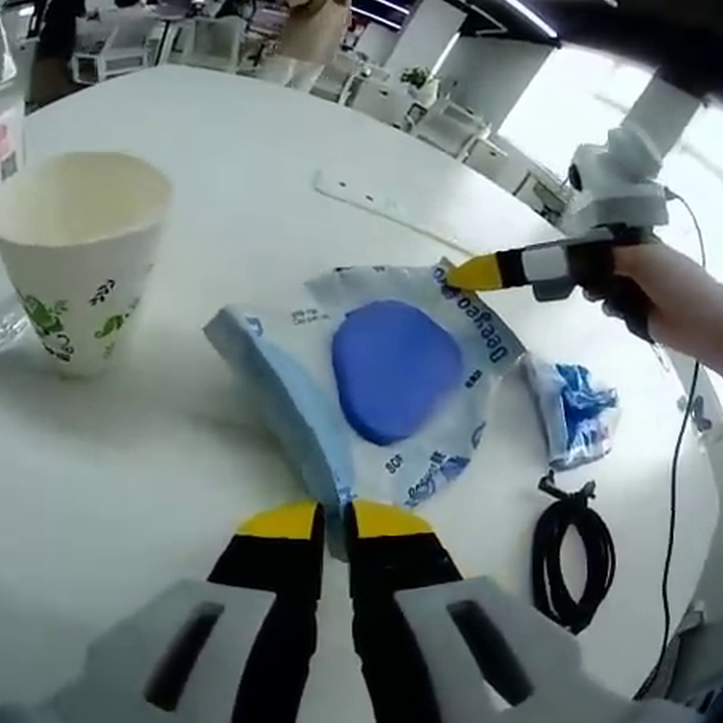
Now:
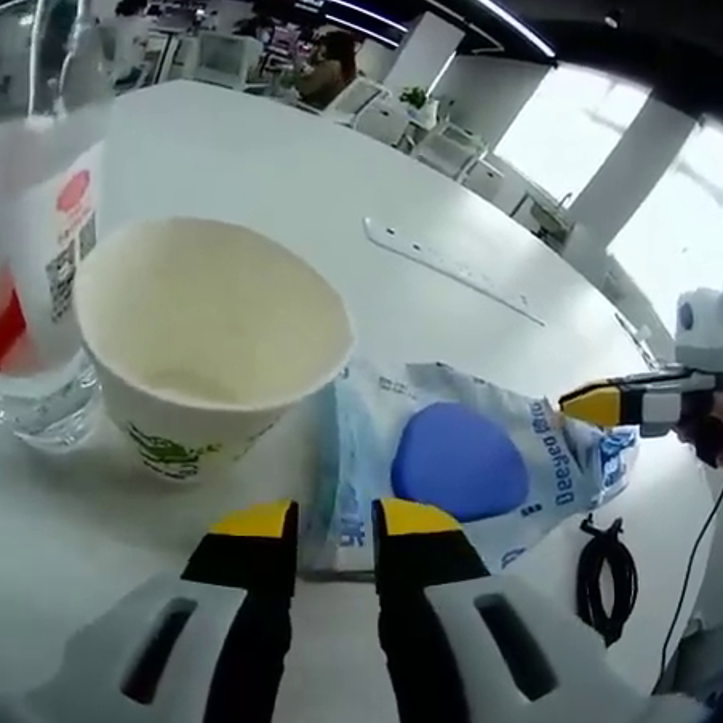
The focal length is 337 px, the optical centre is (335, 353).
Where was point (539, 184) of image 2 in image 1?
[543, 164]
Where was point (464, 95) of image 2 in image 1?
[468, 76]
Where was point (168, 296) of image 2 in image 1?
[67, 210]
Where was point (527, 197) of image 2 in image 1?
[529, 176]
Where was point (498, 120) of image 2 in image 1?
[502, 101]
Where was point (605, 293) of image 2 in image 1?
hidden
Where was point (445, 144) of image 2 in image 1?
[446, 123]
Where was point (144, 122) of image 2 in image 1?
[121, 103]
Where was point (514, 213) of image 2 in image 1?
[517, 191]
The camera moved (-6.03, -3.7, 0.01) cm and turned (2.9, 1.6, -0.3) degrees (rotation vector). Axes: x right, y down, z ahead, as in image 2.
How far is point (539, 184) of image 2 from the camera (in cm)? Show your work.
In image 1: (543, 164)
Lens distortion: too large to triangulate
Estimated depth ≈ 270.9 cm
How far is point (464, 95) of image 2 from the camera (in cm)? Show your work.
In image 1: (468, 76)
Lens distortion: too large to triangulate
Estimated depth ≈ 390.0 cm
